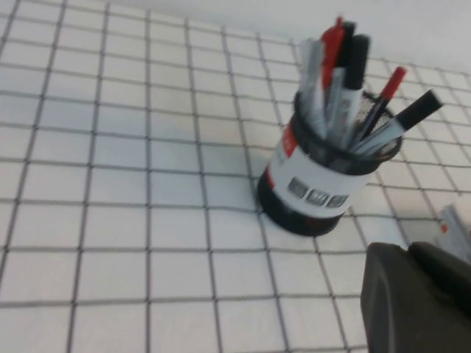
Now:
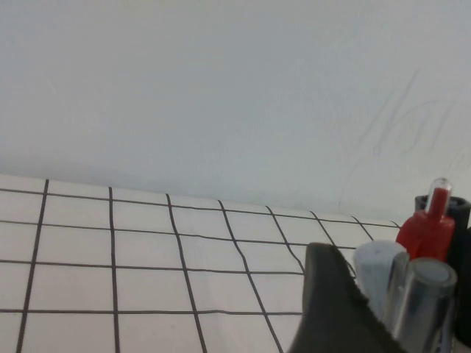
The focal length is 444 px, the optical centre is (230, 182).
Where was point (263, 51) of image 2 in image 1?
out of view
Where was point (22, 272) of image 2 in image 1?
[136, 67]
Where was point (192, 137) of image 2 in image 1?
out of view
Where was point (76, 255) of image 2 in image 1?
[164, 61]
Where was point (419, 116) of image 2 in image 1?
out of view
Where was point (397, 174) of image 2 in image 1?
[388, 21]
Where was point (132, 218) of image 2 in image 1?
[194, 42]
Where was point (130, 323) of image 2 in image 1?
[197, 99]
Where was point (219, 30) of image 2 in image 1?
out of view
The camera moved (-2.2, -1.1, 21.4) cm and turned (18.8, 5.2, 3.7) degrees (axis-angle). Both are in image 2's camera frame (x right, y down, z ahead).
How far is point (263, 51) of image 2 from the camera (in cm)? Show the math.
Match in image 1: out of view, so can't triangulate
Estimated depth ≈ 35.9 cm
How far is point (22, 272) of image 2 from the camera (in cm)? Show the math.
Match in image 1: (136, 67)
Lens distortion: small
With the camera's turn undone = (136, 67) rotated by (-18.8, -5.2, -3.7) degrees = (93, 222)
Parallax in x = 93 − 22 = 71 px
Pixels from centre = 93 − 230 = -137 px
Depth = (focal length × move right − pixels from centre × move ahead) ÷ parallax = (444 × (-2.2) − (-137) × 21.4) ÷ 71 = (-976.8 − (-2931.8)) ÷ 71 = 1955 ÷ 71 = 27.5 cm
